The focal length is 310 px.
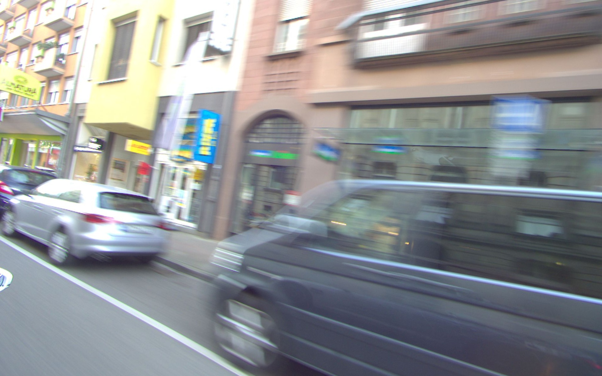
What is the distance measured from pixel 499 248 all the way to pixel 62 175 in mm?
19612

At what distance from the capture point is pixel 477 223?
215 centimetres

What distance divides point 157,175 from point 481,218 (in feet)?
40.7

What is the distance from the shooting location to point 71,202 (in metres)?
5.59

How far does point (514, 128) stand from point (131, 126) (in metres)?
12.5

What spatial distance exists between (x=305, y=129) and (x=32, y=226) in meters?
6.44

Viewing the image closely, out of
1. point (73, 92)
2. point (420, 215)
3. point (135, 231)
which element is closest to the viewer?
point (420, 215)

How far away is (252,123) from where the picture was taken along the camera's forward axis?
32.2 ft

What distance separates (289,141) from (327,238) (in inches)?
279

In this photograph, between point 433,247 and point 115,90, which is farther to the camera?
point 115,90

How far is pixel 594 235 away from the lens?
1.93 meters

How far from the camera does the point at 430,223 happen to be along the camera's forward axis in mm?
2355

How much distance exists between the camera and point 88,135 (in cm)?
1655

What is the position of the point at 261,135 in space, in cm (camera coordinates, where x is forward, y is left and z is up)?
(976, 130, 184)

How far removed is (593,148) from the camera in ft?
17.6

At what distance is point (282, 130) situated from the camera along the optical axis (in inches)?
373

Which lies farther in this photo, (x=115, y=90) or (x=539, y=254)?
(x=115, y=90)

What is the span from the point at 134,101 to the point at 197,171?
4.03 metres

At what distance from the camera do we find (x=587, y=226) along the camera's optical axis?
185 cm

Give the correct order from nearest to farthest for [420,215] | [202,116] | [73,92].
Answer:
[420,215], [202,116], [73,92]

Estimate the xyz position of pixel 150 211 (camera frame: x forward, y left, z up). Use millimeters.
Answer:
(5886, 2897, -266)

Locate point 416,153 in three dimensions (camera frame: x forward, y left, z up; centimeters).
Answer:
(835, -308, 112)

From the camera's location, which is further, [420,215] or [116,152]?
[116,152]
